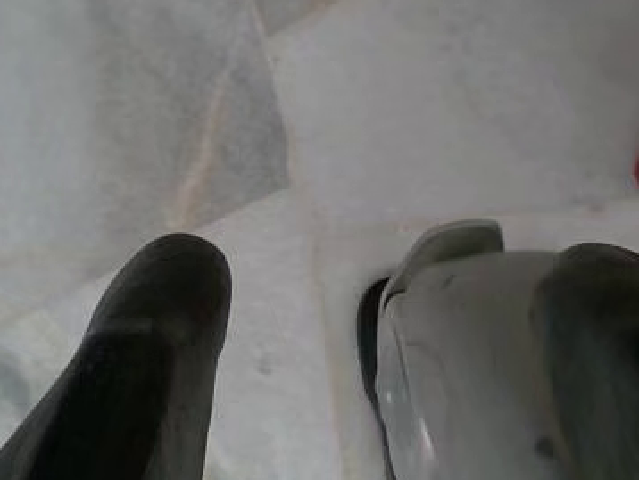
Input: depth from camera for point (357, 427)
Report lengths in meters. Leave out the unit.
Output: 0.608
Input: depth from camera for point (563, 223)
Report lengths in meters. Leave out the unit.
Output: 0.611
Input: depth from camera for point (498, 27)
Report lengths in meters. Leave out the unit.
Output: 0.626
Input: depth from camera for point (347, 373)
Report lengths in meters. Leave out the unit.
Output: 0.611
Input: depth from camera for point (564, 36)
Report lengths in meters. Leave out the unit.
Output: 0.622
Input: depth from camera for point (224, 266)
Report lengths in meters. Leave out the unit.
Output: 0.102
